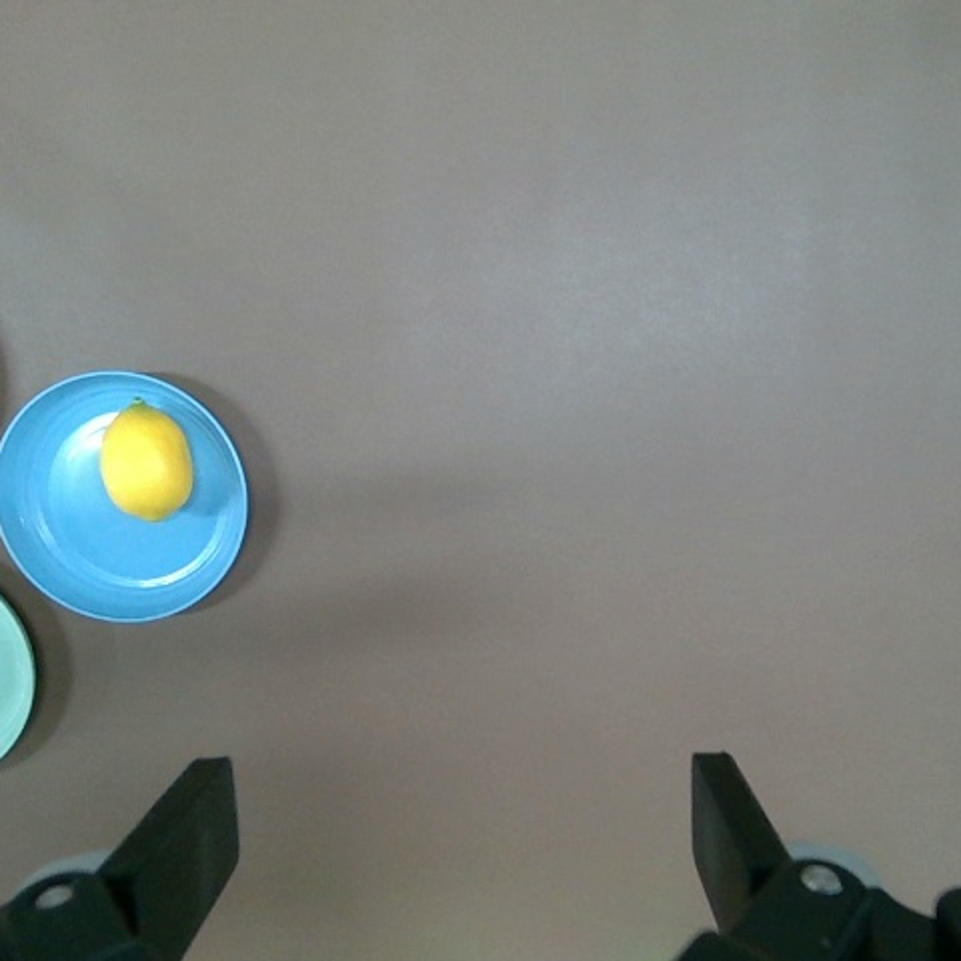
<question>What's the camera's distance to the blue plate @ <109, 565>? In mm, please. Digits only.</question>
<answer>617</answer>
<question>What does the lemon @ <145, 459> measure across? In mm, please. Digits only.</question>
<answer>77</answer>
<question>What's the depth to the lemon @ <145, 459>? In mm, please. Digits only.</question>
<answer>563</answer>
